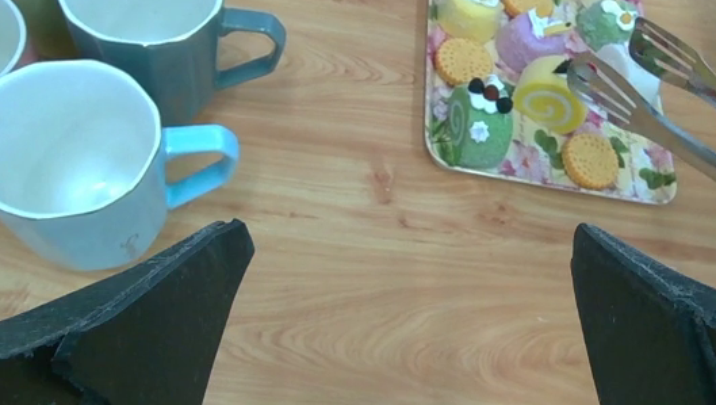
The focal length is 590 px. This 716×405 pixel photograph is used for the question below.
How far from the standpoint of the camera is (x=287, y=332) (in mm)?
367

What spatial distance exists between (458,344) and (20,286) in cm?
26.2

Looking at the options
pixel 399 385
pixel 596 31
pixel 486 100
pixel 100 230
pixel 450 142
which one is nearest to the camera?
pixel 100 230

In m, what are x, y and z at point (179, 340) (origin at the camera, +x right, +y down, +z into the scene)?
(-0.033, 0.026, 0.115)

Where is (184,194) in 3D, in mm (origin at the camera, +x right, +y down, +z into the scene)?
(-98, -5, 345)

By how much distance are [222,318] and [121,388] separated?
0.050 m

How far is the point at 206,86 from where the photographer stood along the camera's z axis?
1.202ft

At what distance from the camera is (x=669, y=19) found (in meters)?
0.561

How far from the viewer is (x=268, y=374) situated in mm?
355

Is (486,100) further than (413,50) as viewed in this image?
No

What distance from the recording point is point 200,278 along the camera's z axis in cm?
12.6

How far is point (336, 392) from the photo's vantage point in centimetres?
35.8

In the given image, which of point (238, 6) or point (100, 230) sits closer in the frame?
point (100, 230)

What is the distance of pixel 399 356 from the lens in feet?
1.222

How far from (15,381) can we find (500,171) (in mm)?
401

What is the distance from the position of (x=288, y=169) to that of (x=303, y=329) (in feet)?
0.362

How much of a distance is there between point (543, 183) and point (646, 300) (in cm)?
35.6

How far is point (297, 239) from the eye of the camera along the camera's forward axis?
0.392m

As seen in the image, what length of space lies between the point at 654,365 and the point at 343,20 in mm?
422

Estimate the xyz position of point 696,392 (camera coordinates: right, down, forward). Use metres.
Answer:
(0.050, 0.028, 0.084)

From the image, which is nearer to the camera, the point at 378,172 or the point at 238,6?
the point at 378,172

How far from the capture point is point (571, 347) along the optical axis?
1.301 ft

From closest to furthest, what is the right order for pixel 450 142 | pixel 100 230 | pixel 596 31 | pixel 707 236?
pixel 100 230 < pixel 450 142 < pixel 707 236 < pixel 596 31
